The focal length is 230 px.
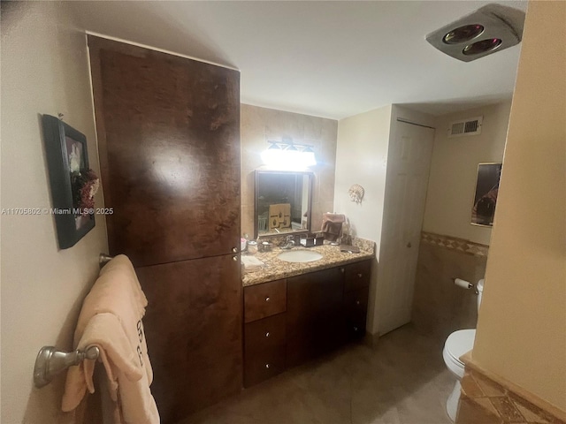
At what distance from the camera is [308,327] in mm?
1704

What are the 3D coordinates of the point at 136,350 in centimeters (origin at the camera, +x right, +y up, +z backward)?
(-44, -42, -68)

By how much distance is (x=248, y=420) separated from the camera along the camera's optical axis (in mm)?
1415

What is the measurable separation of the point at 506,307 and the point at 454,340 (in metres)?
1.34

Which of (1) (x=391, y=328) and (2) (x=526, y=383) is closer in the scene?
(2) (x=526, y=383)

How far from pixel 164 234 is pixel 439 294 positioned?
2362 millimetres

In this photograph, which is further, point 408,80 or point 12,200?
point 408,80

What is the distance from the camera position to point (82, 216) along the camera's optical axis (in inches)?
27.6

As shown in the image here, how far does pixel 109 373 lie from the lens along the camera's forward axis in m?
0.53

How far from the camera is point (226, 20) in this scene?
86cm

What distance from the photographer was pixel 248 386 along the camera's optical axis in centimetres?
153

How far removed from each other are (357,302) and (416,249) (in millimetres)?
839

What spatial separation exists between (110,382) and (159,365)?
2.66ft

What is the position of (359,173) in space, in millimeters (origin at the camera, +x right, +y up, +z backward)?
(690, 347, -2039)

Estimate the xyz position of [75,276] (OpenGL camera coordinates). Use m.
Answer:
(-0.61, -0.19, -0.67)

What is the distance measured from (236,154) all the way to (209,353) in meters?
1.18

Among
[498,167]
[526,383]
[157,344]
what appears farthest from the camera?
[498,167]

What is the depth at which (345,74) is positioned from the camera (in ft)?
4.18

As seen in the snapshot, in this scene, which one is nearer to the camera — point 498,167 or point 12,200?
point 12,200

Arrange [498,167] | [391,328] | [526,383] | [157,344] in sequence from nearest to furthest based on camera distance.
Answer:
[526,383] → [157,344] → [498,167] → [391,328]

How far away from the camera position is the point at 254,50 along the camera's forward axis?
1059 mm

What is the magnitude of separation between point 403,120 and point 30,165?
211 cm

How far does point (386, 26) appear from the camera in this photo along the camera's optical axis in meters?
0.86
